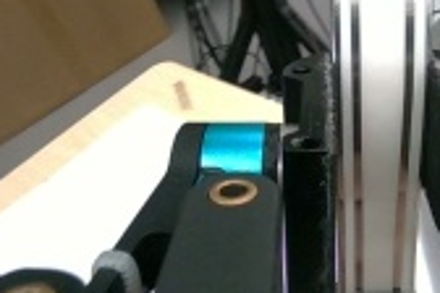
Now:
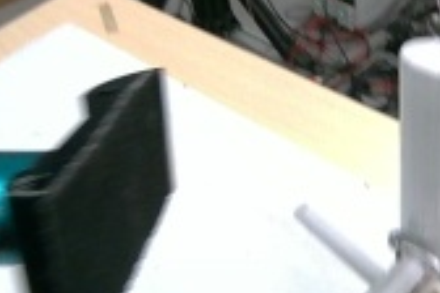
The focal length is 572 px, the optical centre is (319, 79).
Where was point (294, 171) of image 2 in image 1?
hidden
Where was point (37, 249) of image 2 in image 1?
on the gripper
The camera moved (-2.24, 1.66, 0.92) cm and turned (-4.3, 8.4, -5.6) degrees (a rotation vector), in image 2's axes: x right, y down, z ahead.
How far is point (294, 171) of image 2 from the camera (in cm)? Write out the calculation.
In image 1: hidden, so can't triangulate
Depth by eye ≈ 43.5 cm
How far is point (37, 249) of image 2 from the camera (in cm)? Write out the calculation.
In image 1: it moves with the camera, so can't triangulate
Depth by eye ≈ 6.6 cm
